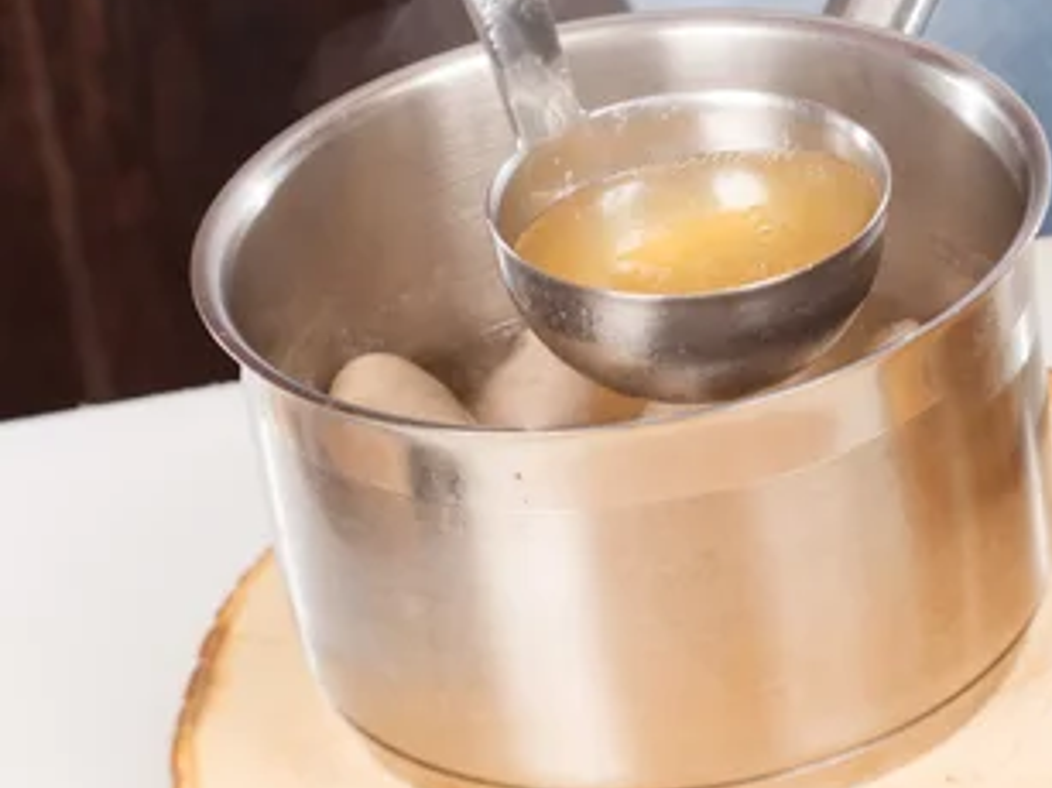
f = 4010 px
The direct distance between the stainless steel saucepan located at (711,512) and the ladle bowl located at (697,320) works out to 7.0 cm.
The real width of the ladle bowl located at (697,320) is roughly 7.7 cm.
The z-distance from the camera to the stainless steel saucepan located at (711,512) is 72.9 cm.
